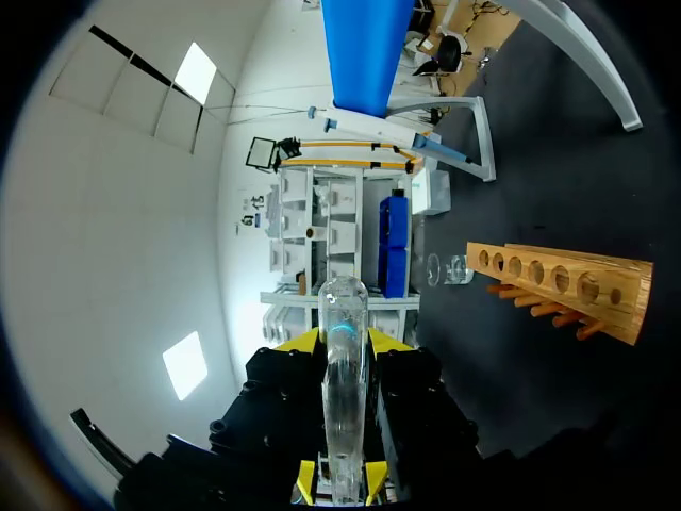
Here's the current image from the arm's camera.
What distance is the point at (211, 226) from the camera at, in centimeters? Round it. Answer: 232
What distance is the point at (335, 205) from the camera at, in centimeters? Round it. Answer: 182
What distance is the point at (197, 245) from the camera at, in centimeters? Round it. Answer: 206
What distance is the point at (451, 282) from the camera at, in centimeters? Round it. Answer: 40
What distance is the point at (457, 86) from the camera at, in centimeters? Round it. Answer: 156
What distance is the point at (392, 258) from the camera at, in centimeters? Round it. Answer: 183
